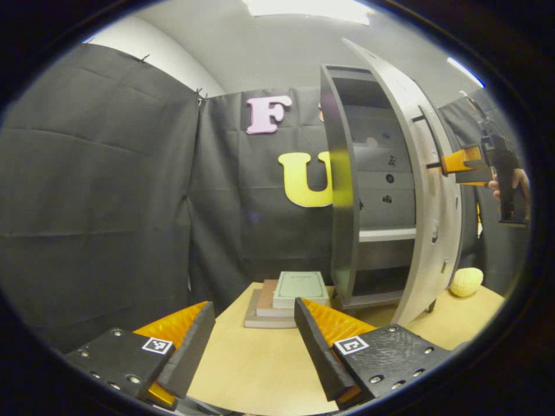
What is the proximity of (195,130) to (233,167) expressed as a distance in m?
0.400

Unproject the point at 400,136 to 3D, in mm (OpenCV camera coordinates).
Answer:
(607, -388, 682)

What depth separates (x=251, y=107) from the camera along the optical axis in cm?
102.5

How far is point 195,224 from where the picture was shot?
90.1 cm

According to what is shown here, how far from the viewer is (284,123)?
987 mm

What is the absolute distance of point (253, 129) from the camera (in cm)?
99.4

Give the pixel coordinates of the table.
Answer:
[255, 370]

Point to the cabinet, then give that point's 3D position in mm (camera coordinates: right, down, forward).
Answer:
[342,190], at (205, -60, 553)

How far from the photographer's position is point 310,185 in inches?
35.69

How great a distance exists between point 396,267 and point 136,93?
149.1 cm

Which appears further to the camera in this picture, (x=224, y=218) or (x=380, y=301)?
(x=224, y=218)

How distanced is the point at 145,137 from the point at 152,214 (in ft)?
1.371

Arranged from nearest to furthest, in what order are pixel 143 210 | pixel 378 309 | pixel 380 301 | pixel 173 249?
pixel 380 301, pixel 378 309, pixel 143 210, pixel 173 249

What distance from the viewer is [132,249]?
541 millimetres

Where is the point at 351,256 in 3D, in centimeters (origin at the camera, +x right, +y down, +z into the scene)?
(19.2, 14.0, 43.3)

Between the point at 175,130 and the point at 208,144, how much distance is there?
226 mm

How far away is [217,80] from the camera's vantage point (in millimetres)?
1970

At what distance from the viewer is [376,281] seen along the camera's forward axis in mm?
520

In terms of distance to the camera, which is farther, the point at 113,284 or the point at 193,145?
the point at 193,145
